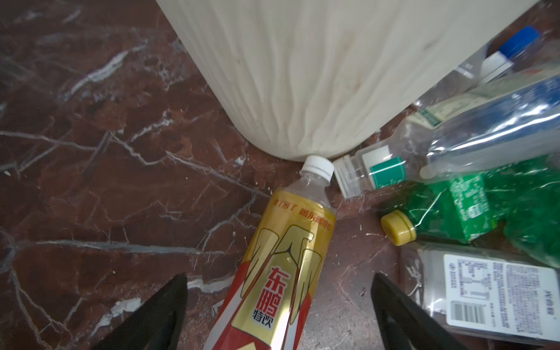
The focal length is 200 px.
The end effector points straight at the bin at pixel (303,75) after shifting 12 mm right and 85 mm up.
Counting only the direction the gripper points, the gold-and-red labelled bottle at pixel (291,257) is ahead of the jaw tips by 48 mm.
Aligning the TCP with the gold-and-red labelled bottle requires a shift to the right.
Counting only the direction the gripper points, the bin is ahead of the jaw tips by 36 mm.
